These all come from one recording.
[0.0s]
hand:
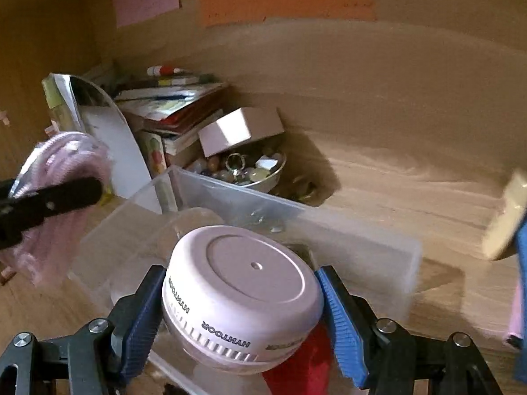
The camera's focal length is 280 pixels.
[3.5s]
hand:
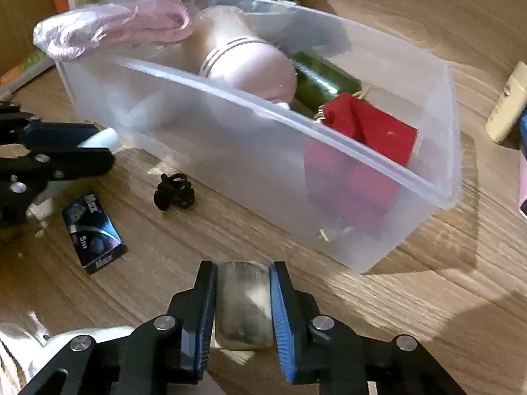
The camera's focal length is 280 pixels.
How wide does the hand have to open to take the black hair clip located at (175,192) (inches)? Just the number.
0.9
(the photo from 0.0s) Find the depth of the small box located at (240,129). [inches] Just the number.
11.0
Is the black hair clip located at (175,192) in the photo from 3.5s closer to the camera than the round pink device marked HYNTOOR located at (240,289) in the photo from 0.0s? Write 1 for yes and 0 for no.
0
